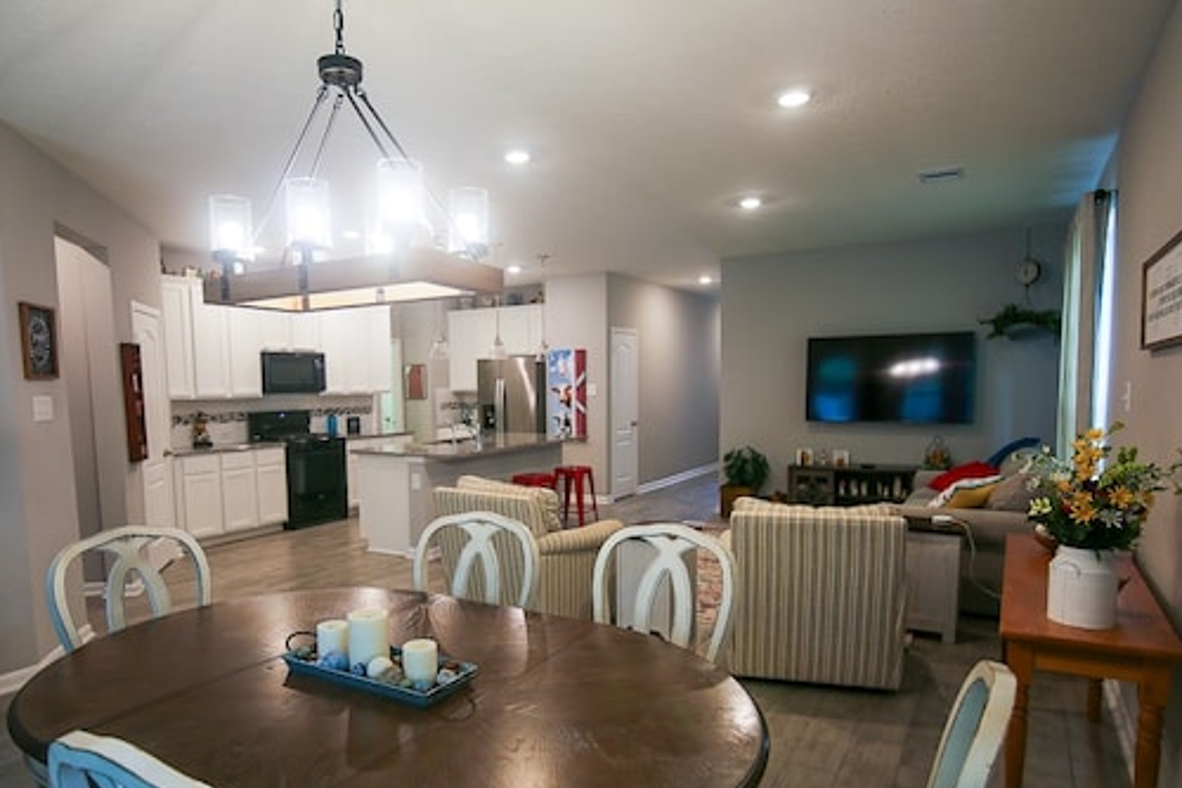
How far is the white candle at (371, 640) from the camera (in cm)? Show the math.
Endpoints: (367, 608), (367, 665)
True span ≈ 13.3 cm
Span in pixels = 665 - 608 = 57 px
Focal length ≈ 760 px
Distance from the camera = focal length × true span / span in pixels = 760 × 13.3 / 57 = 177.3 cm
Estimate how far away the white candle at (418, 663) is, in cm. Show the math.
Endpoints: (420, 638), (420, 688)
True span ≈ 11.1 cm
Span in pixels = 688 - 638 = 50 px
Distance from the camera = focal length × true span / span in pixels = 760 × 11.1 / 50 = 168.7 cm
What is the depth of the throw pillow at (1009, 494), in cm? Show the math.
Endpoints: (992, 493), (1031, 492)
True span ≈ 21.3 cm
Span in pixels = √((1031 - 992)² + (493 - 492)²) = 39 px
Distance from the camera = focal length × true span / span in pixels = 760 × 21.3 / 39 = 415.1 cm
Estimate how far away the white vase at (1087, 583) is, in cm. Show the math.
Endpoints: (1082, 548), (1082, 629)
True span ≈ 21.7 cm
Span in pixels = 629 - 548 = 81 px
Distance from the camera = focal length × true span / span in pixels = 760 × 21.7 / 81 = 203.6 cm
